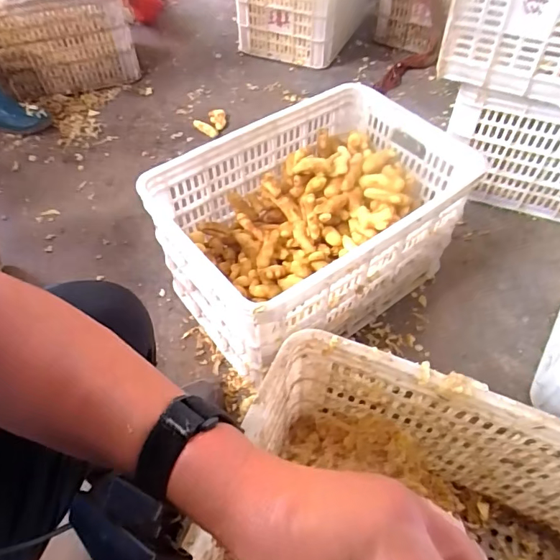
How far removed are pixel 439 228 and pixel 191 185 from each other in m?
0.463

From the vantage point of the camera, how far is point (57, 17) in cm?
128.2

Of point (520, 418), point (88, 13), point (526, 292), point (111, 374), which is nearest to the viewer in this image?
point (111, 374)

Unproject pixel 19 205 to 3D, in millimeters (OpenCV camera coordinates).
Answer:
(-659, -190, 1126)

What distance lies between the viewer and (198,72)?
4.990 ft

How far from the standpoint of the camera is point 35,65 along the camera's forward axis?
4.298ft

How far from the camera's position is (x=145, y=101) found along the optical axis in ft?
4.553

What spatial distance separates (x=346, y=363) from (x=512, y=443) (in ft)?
0.735

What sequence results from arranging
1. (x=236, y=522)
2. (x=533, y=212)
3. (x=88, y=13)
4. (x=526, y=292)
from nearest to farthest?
(x=236, y=522) → (x=526, y=292) → (x=533, y=212) → (x=88, y=13)

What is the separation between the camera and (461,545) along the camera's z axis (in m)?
0.221

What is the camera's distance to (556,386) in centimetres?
72.7

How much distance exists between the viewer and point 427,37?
148.5 centimetres

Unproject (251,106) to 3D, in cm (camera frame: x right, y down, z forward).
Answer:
(-9.2, -55.5, 140.8)

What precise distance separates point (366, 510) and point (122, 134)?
1.331 meters

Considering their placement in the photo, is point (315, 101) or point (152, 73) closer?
point (315, 101)

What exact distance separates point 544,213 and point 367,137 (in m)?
0.481

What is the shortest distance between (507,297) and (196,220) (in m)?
0.678

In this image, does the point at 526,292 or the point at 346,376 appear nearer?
the point at 346,376

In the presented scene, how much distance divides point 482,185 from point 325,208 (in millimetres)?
457

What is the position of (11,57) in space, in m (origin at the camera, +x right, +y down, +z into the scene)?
(-0.784, -0.650, 1.283)

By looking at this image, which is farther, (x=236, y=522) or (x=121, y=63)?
(x=121, y=63)

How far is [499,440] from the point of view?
56.2cm

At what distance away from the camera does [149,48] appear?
161.4cm
